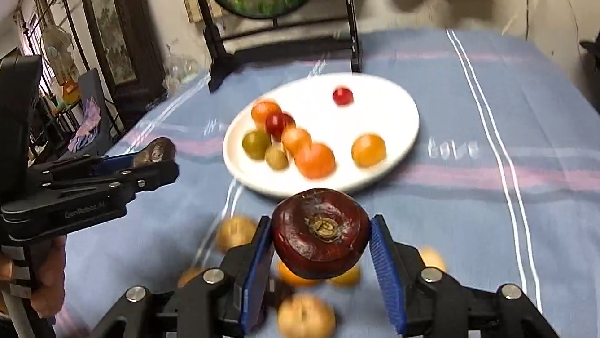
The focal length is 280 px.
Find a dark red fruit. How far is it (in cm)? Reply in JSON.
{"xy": [321, 229], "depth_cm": 11.0}
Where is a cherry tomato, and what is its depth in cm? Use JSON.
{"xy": [368, 148], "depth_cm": 28.7}
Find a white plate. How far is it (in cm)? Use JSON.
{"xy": [383, 110], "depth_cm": 38.0}
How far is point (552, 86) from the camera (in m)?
0.354
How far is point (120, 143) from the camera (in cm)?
46.7
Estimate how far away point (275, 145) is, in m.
0.359
